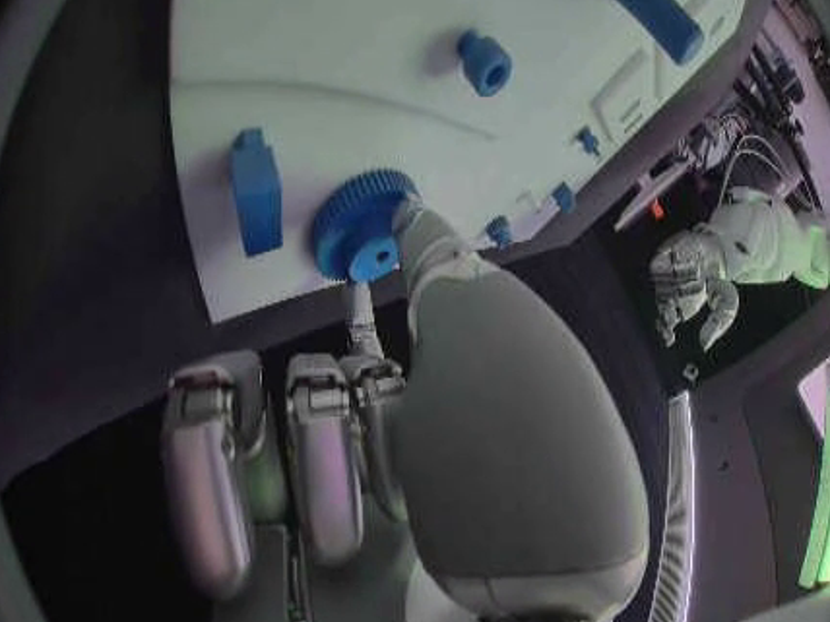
Prompt: What does the blue block measure lengthwise? No need to be exact.
Response: 3cm

